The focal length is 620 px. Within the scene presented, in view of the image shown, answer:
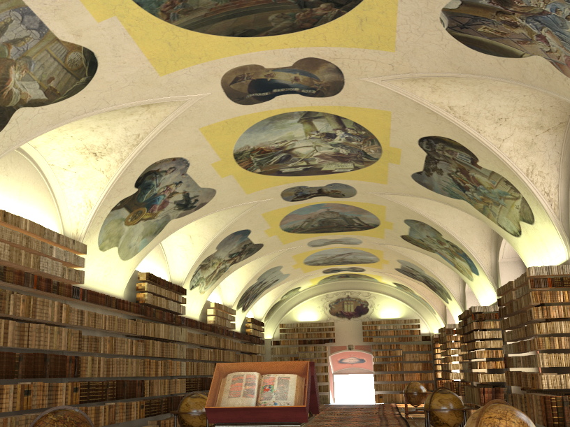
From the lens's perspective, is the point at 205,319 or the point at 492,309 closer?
the point at 492,309

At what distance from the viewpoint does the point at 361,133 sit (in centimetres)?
1486

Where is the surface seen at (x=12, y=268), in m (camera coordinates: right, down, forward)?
(-4.97, 1.00, 11.18)

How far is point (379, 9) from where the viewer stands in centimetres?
972

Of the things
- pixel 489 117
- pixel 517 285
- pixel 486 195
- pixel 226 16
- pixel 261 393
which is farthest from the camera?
pixel 486 195

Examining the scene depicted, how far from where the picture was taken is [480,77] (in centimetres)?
1063

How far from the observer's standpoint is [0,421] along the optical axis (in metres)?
10.5

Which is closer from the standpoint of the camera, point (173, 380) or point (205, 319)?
point (173, 380)

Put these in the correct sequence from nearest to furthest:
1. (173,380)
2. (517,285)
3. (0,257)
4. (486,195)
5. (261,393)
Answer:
1. (261,393)
2. (0,257)
3. (517,285)
4. (486,195)
5. (173,380)

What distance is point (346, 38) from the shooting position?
10722 mm

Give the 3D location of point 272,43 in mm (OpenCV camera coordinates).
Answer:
(-225, -2990, 11038)

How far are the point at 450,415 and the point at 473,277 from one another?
9.71 m

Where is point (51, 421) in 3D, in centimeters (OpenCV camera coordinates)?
(-315, 281, 817)

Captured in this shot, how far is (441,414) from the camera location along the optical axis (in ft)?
44.8

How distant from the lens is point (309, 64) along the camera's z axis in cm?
1177

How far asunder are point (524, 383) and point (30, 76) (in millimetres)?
11720

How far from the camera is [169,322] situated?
20.0 metres

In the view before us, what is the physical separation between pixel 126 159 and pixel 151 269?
7240 millimetres

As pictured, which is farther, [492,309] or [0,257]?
[492,309]

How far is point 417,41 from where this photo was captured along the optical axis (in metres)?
10.3

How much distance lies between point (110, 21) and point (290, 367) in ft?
19.3

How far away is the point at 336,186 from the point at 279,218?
3.63 m

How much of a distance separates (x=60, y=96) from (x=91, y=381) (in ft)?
22.0
